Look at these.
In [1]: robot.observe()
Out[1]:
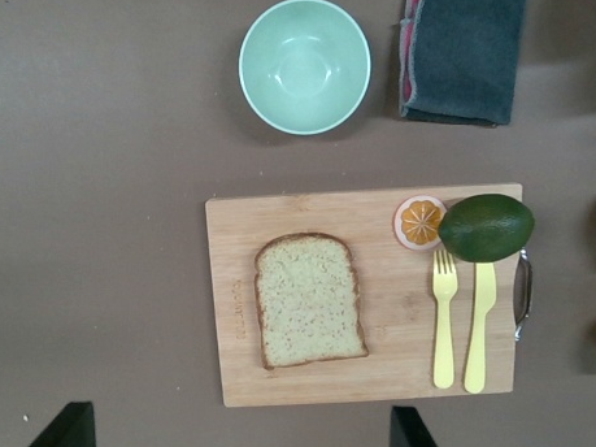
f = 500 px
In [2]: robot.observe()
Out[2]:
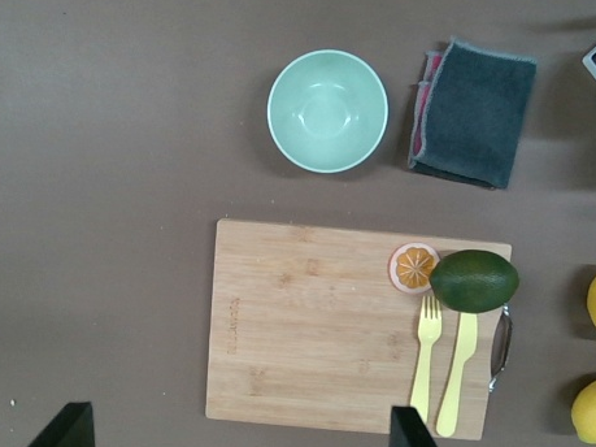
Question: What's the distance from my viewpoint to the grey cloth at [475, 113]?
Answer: 0.530 metres

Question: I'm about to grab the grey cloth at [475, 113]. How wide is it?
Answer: 0.118 metres

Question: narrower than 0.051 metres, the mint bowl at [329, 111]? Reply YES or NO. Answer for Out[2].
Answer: NO

